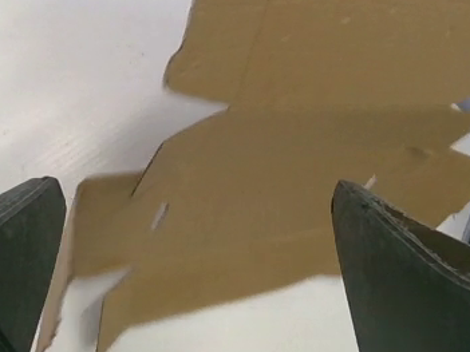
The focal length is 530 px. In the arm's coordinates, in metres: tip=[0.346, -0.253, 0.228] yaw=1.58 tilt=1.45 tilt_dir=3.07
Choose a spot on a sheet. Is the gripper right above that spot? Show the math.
Sheet: at (355, 58)
Where the gripper would land: (4, 313)
Offset right in the picture ≈ 0.101 m
Offset up in the picture ≈ 0.102 m
Picture right, in the arm's axes = (cos(yaw), sin(yaw)) = (cos(1.58), sin(1.58)) = (-0.009, 1.000)
Picture up, in the arm's axes = (-sin(yaw), cos(yaw)) = (-1.000, -0.009)
Move = offset right × picture right + offset up × picture up = 0.101 × (-0.009, 1.000) + 0.102 × (-1.000, -0.009) = (-0.103, 0.100) m
New position = tip + move = (0.346, -0.253) + (-0.103, 0.100) = (0.243, -0.153) m
Length of the move = √((-0.103)² + 0.100²) = 0.144 m
Lined up (within 0.02 m)? 0.144 ≥ 0.02, so no
